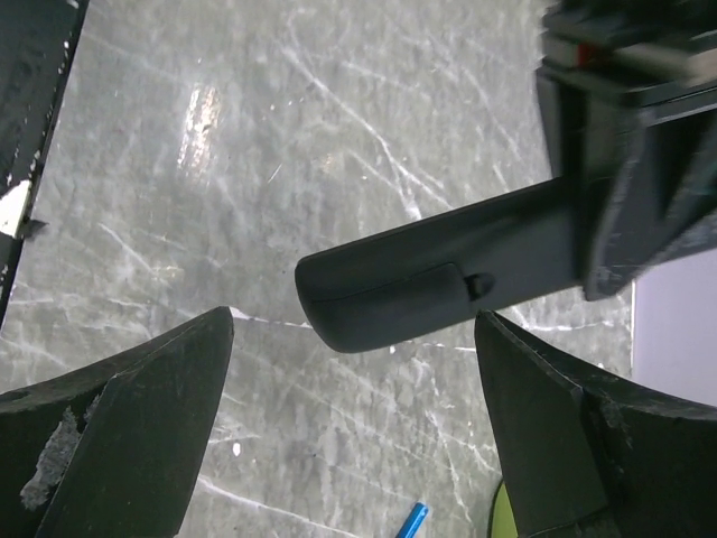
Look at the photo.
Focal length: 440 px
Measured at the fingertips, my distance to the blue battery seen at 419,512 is 290 millimetres.
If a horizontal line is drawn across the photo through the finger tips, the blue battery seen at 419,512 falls below it.
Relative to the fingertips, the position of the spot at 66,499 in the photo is lower.
